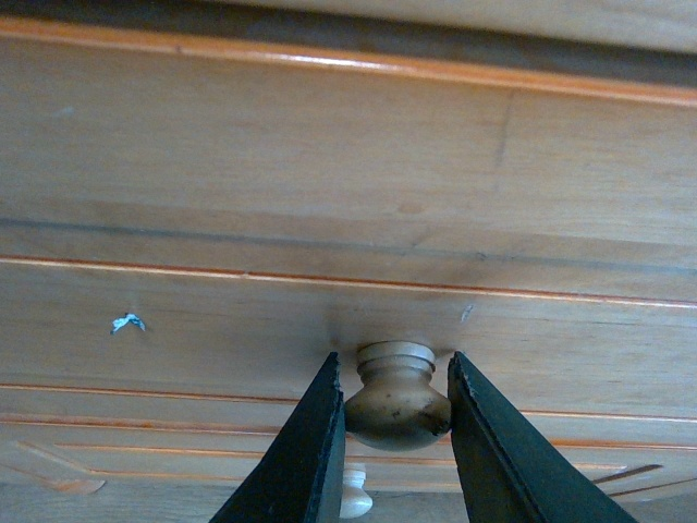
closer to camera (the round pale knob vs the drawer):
the drawer
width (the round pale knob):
1.8 centimetres
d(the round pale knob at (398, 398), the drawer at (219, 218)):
4.9 centimetres
